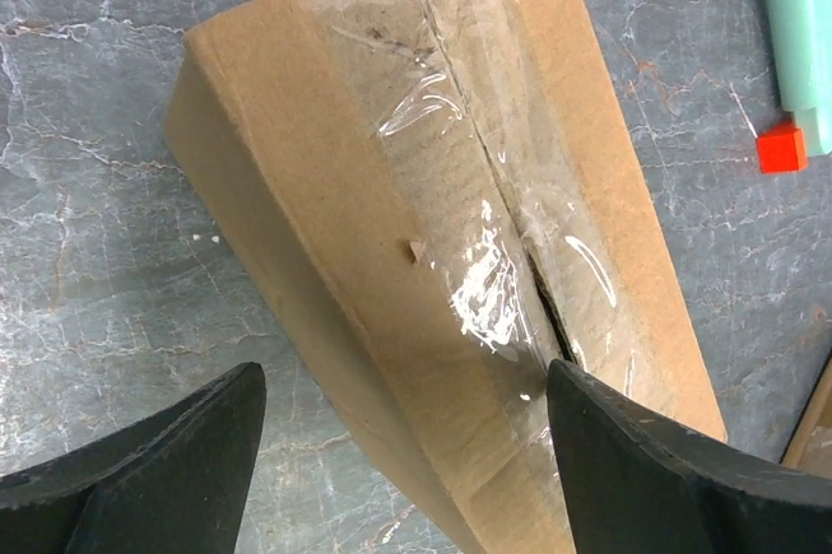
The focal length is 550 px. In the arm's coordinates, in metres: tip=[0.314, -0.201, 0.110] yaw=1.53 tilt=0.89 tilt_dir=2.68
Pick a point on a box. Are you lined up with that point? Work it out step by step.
Box: at (395, 133)
Going straight down, the gripper lands at: (402, 376)
Gap right in the picture ≈ -0.013 m
Gap up in the picture ≈ 0.059 m
Picture right, in the arm's axes = (cos(yaw), sin(yaw)) = (cos(1.53), sin(1.53)) = (0.041, 0.999)
Picture up, in the arm's axes = (-sin(yaw), cos(yaw)) = (-0.999, 0.041)
Move = gap right × picture right + gap up × picture up = -0.013 × (0.041, 0.999) + 0.059 × (-0.999, 0.041) = (-0.059, -0.011) m
New position = tip + move = (0.314, -0.201) + (-0.059, -0.011) = (0.255, -0.212) m
Length of the move = √((-0.059)² + (-0.011)²) = 0.060 m
Lined up (within 0.02 m)? 0.060 ≥ 0.02, so no
